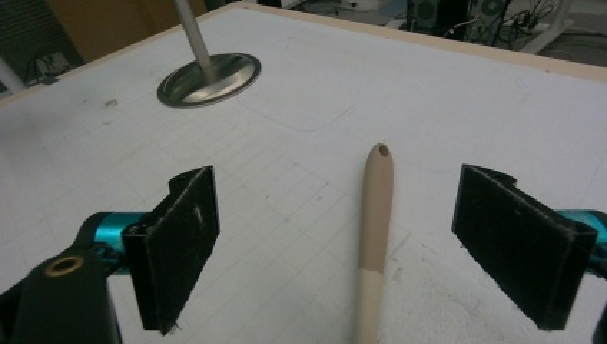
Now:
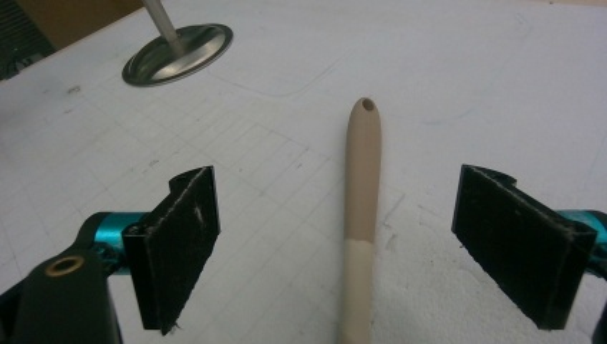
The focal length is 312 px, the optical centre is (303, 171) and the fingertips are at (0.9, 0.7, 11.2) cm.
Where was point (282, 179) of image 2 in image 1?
[304, 209]
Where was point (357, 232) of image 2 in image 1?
[369, 263]
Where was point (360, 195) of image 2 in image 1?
[373, 231]
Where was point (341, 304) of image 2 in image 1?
[353, 323]
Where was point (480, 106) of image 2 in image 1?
[481, 160]
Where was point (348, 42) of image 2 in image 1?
[367, 86]
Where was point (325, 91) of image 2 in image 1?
[345, 131]
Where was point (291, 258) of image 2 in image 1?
[311, 280]
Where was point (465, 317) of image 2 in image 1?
[456, 343]
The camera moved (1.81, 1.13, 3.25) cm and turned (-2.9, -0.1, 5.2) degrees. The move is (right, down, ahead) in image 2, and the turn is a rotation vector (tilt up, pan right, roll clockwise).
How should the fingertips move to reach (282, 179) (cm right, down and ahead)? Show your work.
In image 1: (304, 209)
Lens distortion: small
With the camera's turn undone = (304, 209) rotated by (2.9, 0.1, -5.2) degrees = (307, 193)
Parallax in x = 307 - 282 = 25 px
Pixels from centre = 307 - 303 = 4 px
Depth = (focal length * move right - pixels from centre * move ahead) / parallax = (312 * 1.81 - 4 * 3.25) / 25 = (564.72 - 13) / 25 = 551.72 / 25 = 22.1 cm
Right of the camera = (x - centre x) * depth / focal length = (282 - 303) * 22.1 / 312 = -1.5 cm
Down from the camera = (y - centre y) * depth / focal length = (179 - 171) * 22.1 / 312 = 0.6 cm
Offset = (right, down, depth) - fingertips = (-1.5, 0.6, 22.1) - (0.9, 0.7, 11.2) = (-2.4, -0.1, 10.9) cm
Would closing now pinch that exact spot? no
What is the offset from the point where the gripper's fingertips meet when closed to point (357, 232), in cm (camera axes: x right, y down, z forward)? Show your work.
In image 1: (369, 263)
Lens distortion: small
With the camera's turn undone = (369, 263) rotated by (2.9, 0.1, -5.2) degrees = (376, 240)
Parallax in x = 376 - 357 = 19 px
Pixels from centre = 376 - 303 = 73 px
Depth = (focal length * move right - pixels from centre * move ahead) / parallax = (312 * 1.81 - 73 * 3.25) / 19 = (564.72 - 237.25) / 19 = 327.47 / 19 = 17.2 cm
Right of the camera = (x - centre x) * depth / focal length = (357 - 303) * 17.2 / 312 = 3.0 cm
Down from the camera = (y - centre y) * depth / focal length = (232 - 171) * 17.2 / 312 = 3.4 cm
Offset = (right, down, depth) - fingertips = (3.0, 3.4, 17.2) - (0.9, 0.7, 11.2) = (2.1, 2.7, 6.0) cm
Would closing now pinch that exact spot? no
